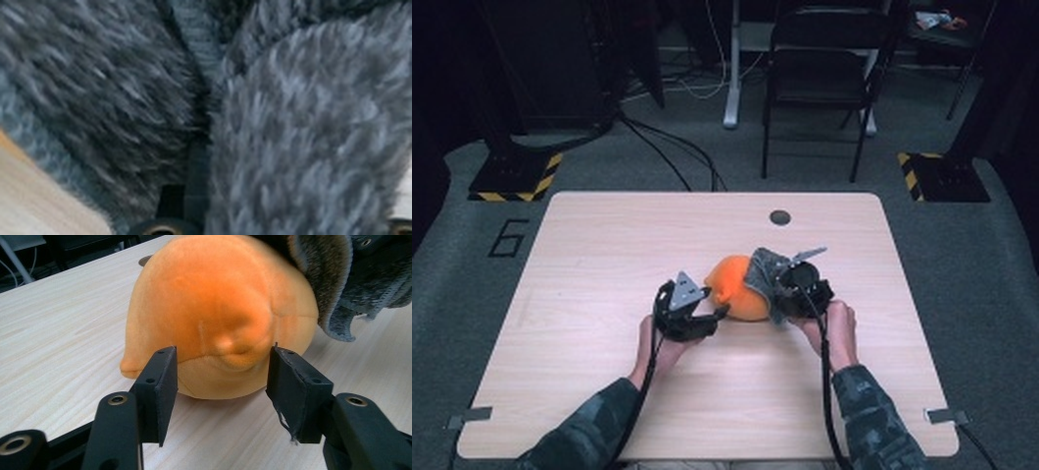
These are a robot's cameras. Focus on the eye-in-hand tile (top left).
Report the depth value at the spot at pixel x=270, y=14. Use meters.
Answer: 0.083
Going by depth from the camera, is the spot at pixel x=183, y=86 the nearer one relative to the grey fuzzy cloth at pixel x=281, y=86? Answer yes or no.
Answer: No.
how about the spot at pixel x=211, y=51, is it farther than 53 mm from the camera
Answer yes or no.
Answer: Yes.
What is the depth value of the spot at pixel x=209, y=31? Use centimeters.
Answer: 9.5
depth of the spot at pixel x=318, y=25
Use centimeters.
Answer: 7.9
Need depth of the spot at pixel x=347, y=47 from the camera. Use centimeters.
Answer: 7.5
